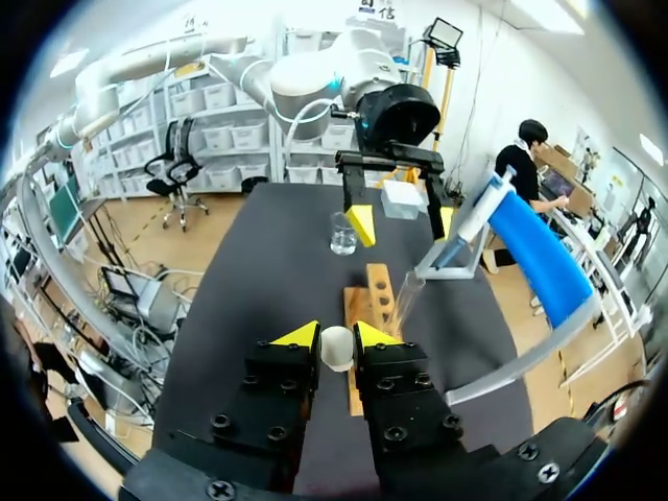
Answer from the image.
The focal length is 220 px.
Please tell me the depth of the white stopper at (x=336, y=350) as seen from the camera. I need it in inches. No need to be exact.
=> Close to 4 in.
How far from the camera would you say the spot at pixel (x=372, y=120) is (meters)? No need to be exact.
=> About 0.21 m.
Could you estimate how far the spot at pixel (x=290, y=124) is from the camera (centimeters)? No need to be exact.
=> Approximately 36 cm.
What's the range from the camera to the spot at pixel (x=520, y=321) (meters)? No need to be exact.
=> The depth is 1.17 m.
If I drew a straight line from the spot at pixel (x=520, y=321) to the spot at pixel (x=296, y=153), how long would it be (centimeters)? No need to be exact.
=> Around 251 cm.
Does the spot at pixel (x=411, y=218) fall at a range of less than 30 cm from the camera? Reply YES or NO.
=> NO
